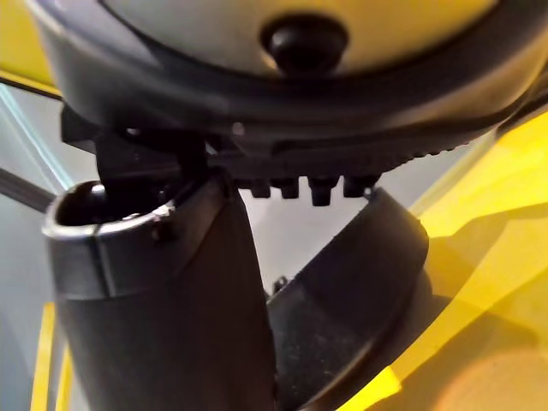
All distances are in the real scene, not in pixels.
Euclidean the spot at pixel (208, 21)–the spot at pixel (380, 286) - 9.4 cm.
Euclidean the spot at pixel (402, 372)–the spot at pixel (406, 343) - 1.5 cm.
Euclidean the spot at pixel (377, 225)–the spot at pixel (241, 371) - 7.7 cm.
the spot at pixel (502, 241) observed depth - 11.3 cm.
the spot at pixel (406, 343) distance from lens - 12.8 cm.
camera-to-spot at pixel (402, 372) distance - 12.9 cm.
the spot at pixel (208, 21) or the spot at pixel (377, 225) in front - The spot at pixel (208, 21).
